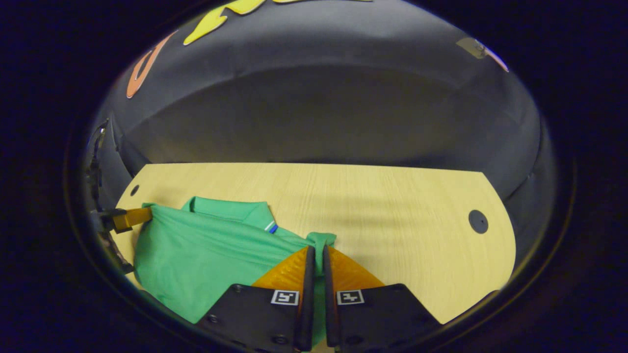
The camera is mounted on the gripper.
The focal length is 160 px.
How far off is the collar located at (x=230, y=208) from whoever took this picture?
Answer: Its depth is about 0.189 meters.
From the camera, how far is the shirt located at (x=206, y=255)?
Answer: Approximately 0.133 meters.
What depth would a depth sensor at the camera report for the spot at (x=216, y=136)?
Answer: Its depth is about 0.248 meters.
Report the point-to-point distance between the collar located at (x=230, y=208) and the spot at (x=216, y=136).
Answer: Around 0.170 meters.
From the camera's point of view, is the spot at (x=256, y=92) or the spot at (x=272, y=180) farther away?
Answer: The spot at (x=272, y=180), I'd say.
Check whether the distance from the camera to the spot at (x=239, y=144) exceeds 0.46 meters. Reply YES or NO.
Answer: NO.
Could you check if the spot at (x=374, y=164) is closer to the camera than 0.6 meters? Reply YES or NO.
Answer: YES.
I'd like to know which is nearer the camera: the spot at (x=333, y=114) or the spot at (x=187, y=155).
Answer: That would be the spot at (x=333, y=114).
